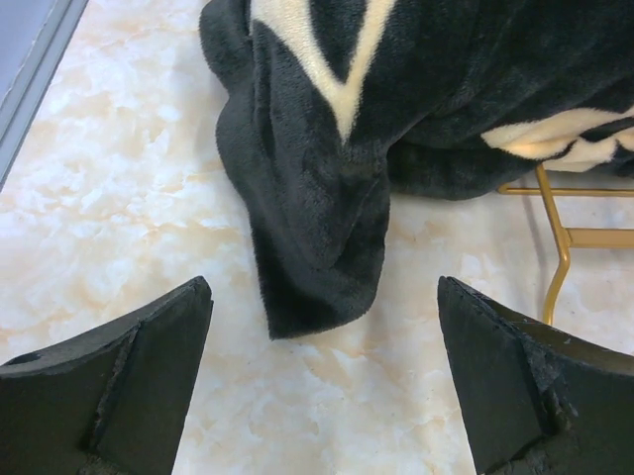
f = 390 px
Which is farther away in this picture, the surface at x=595, y=146 or the surface at x=514, y=220?
(A) the surface at x=595, y=146
(B) the surface at x=514, y=220
Answer:
B
the depth at the surface at x=350, y=18?
(A) 30.3 cm
(B) 7.3 cm
(C) 14.8 cm
(D) 3.6 cm
Answer:
C
between the surface at x=536, y=168 and the surface at x=408, y=83 which is further from camera
(A) the surface at x=408, y=83
(B) the surface at x=536, y=168
Answer:
B
Tell me the distance from the camera to the surface at x=139, y=192.
(A) 6.7 cm
(B) 24.7 cm
(C) 12.9 cm
Answer:
B
